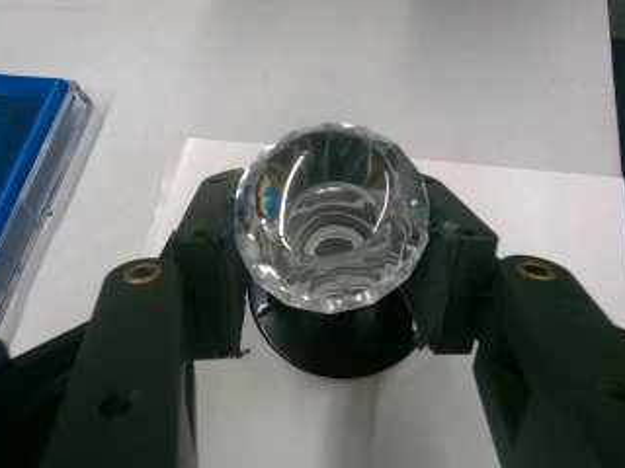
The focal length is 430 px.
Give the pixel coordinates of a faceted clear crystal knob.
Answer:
(333,229)

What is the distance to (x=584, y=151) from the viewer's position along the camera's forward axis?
0.142 meters

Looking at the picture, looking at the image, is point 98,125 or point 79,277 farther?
point 98,125

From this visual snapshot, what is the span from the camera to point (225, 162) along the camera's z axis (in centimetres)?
15.4

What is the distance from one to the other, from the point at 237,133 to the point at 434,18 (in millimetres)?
91

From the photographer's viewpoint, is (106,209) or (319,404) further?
(106,209)

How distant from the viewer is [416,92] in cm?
15.7

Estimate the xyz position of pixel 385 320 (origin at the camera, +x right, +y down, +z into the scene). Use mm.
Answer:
(18, 21, 103)

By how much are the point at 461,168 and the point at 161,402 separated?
12.3 centimetres

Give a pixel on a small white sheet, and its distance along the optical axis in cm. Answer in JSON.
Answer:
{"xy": [528, 225], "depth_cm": 13.5}

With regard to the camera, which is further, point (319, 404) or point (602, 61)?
point (602, 61)

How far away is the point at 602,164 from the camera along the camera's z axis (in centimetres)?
14.0

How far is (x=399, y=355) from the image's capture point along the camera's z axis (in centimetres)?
10.5

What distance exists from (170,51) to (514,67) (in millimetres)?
136

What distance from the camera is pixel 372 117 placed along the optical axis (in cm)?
15.4

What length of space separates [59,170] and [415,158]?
13.0cm

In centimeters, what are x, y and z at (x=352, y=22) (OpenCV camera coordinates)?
(1.6, -8.6, 17.2)

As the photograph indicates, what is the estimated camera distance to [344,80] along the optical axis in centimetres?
16.2

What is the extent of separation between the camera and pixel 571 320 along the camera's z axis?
6.1 centimetres
